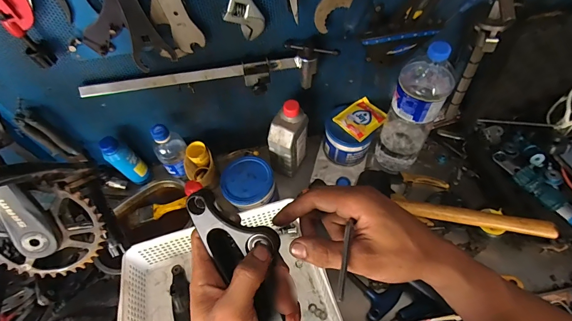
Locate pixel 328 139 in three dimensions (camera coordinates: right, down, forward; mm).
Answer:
(90, -44, 675)

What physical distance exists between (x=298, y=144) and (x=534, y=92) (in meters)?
0.49

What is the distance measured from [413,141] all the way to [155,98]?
53.0 centimetres

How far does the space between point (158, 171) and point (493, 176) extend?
0.72 m

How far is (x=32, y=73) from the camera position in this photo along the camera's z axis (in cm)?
50.1

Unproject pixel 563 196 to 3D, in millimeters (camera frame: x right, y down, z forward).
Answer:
(499, 64, 573)

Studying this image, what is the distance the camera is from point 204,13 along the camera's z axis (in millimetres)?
481

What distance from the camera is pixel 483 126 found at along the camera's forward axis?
26.69 inches

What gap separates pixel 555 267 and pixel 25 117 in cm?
97.0

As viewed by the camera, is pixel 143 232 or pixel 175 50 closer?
pixel 175 50

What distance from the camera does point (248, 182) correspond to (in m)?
0.61

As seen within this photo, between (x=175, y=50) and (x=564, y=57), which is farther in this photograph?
(x=564, y=57)

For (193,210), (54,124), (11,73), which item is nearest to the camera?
(193,210)

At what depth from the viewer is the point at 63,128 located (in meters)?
0.61

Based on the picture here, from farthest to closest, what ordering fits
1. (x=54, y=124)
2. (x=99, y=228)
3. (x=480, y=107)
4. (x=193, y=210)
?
(x=480, y=107), (x=54, y=124), (x=99, y=228), (x=193, y=210)

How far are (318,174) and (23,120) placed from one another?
1.822ft

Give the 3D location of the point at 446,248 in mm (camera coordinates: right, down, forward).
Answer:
(139, 77, 277)

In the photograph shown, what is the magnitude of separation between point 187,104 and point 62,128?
24.2 centimetres

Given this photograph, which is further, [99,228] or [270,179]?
[270,179]

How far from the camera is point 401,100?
0.54 m

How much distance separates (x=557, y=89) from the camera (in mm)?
634

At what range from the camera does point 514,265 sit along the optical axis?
0.59m

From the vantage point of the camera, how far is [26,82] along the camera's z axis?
0.51 m
